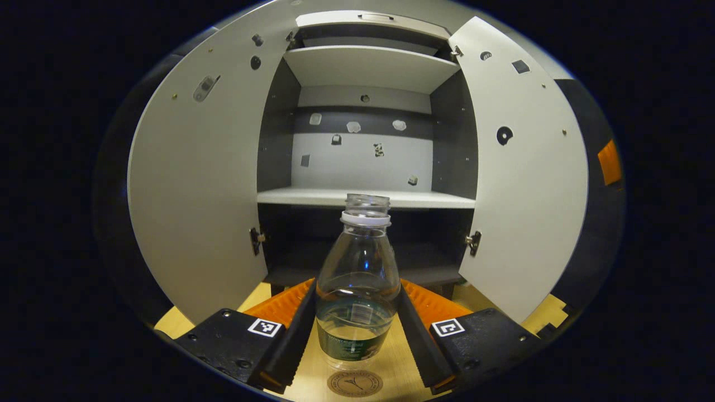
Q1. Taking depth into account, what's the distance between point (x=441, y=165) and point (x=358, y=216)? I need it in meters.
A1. 0.514 meters

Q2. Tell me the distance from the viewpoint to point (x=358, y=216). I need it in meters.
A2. 0.104 meters

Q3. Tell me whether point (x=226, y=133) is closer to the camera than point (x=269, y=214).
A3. yes

